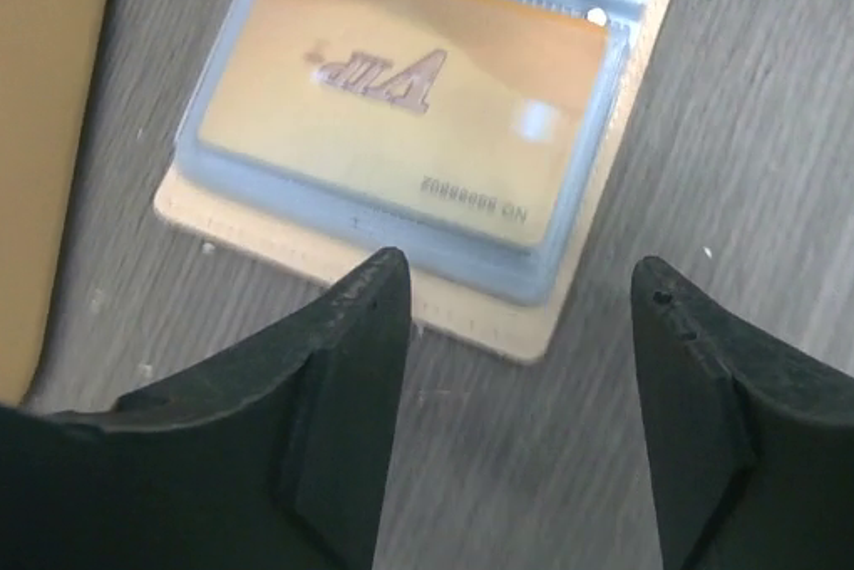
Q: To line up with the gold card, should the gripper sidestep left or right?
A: left
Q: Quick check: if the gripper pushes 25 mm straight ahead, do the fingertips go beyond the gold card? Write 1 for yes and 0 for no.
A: 0
